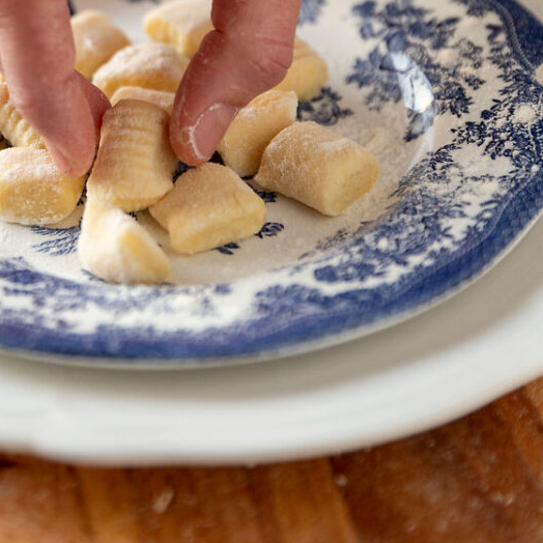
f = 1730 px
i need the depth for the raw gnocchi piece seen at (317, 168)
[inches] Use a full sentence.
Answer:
The range from the camera to the raw gnocchi piece seen at (317, 168) is 16.9 inches.
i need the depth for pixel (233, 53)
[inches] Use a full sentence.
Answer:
Measured from the camera, pixel (233, 53) is 16.5 inches away.
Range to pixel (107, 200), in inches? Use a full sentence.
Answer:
From the lens, pixel (107, 200) is about 16.8 inches away.
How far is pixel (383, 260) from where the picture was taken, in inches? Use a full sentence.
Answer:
The image puts pixel (383, 260) at a depth of 15.8 inches.
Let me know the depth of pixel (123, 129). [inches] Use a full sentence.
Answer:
The range from the camera to pixel (123, 129) is 17.1 inches.
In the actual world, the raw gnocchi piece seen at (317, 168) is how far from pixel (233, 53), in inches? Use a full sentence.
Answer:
The raw gnocchi piece seen at (317, 168) and pixel (233, 53) are 1.4 inches apart.
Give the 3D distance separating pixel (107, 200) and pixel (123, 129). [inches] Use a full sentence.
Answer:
The real-world distance between pixel (107, 200) and pixel (123, 129) is approximately 0.8 inches.
